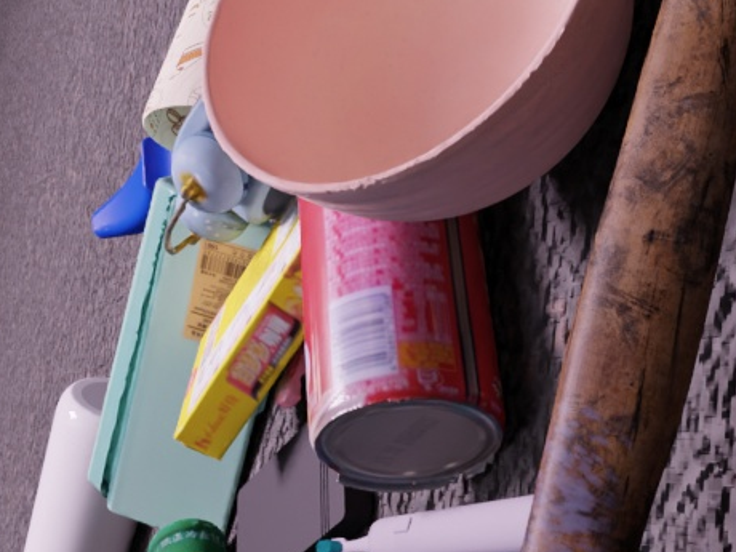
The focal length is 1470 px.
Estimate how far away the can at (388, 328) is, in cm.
52.6
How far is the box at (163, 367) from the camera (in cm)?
75.9
